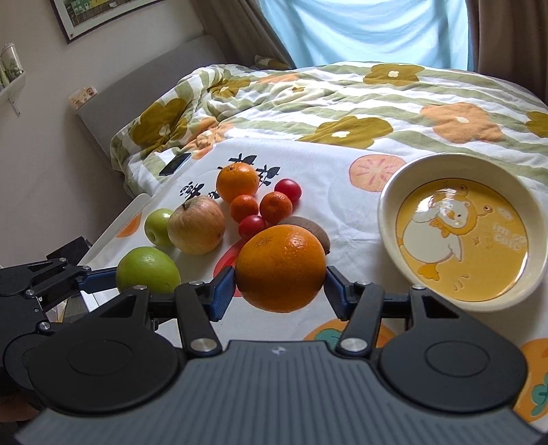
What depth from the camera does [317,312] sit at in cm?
22.1

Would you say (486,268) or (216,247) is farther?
(216,247)

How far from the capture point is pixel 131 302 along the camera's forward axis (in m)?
0.08

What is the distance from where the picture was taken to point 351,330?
64mm

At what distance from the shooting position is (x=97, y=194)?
1.13 meters

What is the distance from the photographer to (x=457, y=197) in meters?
0.24

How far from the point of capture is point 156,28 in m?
1.19

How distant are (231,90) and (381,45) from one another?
3.057 ft

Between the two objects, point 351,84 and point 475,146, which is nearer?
point 475,146

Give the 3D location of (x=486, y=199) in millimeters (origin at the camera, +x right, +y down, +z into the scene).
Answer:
(247, -14, 225)

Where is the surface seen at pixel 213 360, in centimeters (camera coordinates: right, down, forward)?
(-1.5, 3.5, 5.1)

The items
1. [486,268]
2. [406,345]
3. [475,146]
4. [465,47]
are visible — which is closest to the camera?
[406,345]

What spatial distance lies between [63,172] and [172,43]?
1.06m

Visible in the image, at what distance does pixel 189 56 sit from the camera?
1.37 meters

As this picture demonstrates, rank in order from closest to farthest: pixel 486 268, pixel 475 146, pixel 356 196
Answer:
pixel 486 268 < pixel 356 196 < pixel 475 146

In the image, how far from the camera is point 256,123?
1000mm

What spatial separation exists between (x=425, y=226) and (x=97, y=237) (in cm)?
150.0

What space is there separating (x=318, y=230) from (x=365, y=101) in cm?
79.1

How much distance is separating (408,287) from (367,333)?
17.7cm

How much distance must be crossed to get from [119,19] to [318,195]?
1620mm

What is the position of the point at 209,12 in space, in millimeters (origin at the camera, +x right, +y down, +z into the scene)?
(-486, -1429, 1375)

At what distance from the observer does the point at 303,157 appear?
397 mm

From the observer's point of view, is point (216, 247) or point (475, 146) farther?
point (475, 146)
